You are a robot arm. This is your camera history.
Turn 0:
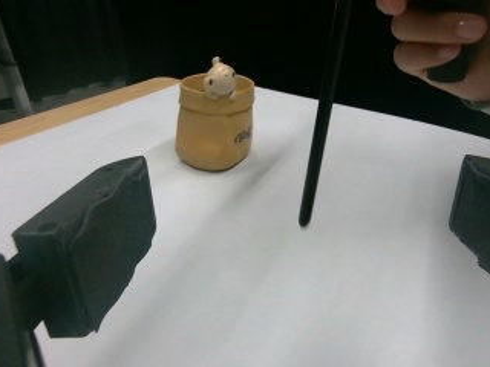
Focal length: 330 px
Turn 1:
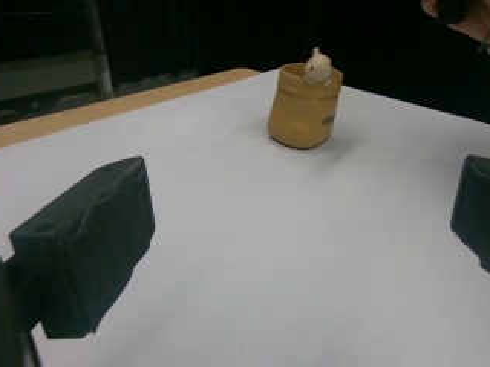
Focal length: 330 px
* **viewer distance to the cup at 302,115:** 356 mm.
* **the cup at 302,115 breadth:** 70 mm.
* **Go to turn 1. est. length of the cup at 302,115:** 104 mm.
